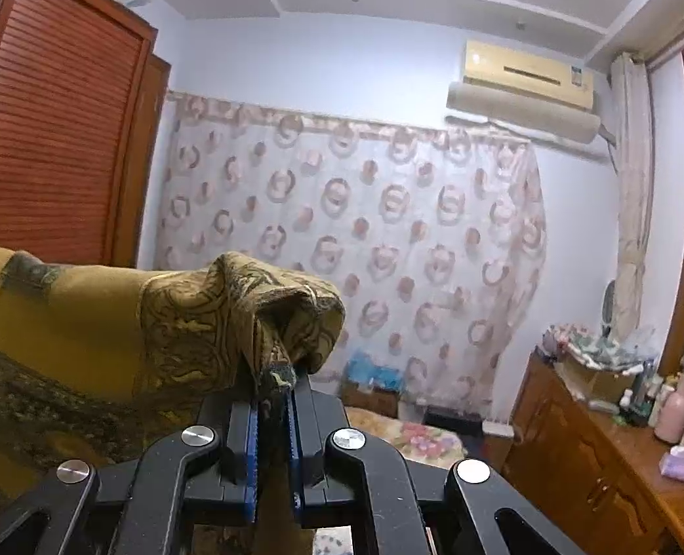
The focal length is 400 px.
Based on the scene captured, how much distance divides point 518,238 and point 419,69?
1082 mm

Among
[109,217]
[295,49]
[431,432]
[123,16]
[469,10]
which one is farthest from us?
[295,49]

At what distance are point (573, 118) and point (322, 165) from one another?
1.443m

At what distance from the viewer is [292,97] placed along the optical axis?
7.194 ft

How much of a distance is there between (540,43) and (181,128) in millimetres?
2300

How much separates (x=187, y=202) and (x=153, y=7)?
1.300m

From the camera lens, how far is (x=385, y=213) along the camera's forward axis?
2.185 metres

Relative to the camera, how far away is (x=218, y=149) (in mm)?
2254

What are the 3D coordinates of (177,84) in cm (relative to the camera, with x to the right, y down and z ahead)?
(-104.6, -127.3, 227.9)

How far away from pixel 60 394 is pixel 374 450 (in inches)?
4.09

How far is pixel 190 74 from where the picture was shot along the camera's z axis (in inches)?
89.19

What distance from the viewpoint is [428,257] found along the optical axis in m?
2.167

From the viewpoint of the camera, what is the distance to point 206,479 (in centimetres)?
6.7

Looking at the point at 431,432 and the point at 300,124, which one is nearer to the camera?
the point at 431,432

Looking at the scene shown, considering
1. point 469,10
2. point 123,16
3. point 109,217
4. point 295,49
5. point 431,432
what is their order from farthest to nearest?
point 295,49
point 469,10
point 431,432
point 109,217
point 123,16

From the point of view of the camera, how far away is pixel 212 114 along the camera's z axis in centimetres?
223.8

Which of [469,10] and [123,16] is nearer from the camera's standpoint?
[123,16]

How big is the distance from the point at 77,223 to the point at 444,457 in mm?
1590

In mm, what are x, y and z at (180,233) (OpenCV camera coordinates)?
(-993, -268, 2340)

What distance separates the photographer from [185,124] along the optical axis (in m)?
2.261

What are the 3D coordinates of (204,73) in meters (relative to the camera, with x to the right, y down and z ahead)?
(-0.842, -1.319, 2.251)

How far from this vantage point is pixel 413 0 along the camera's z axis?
1818 millimetres
